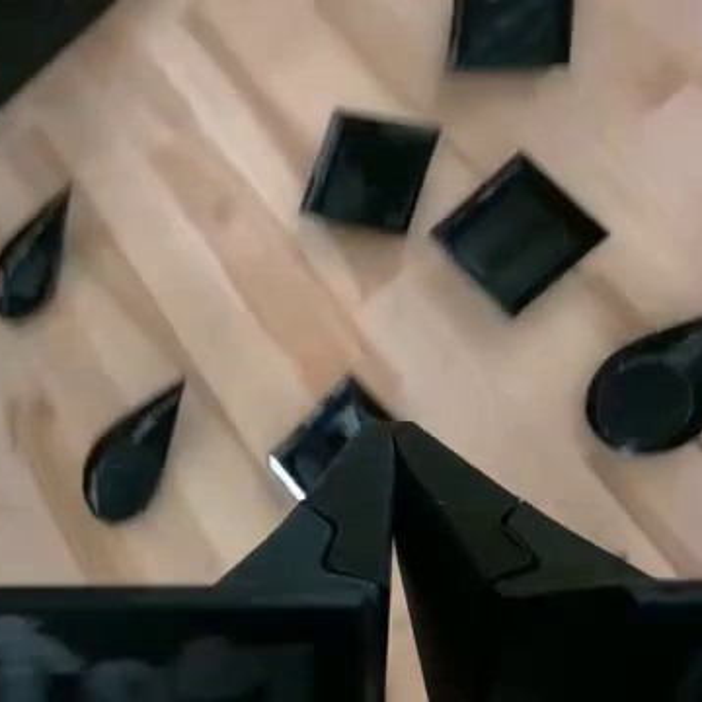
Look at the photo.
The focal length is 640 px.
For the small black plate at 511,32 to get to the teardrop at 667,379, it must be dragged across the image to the right.
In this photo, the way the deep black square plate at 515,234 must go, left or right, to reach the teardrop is right.
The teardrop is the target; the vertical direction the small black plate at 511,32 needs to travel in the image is down.
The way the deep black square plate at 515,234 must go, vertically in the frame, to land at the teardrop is down.
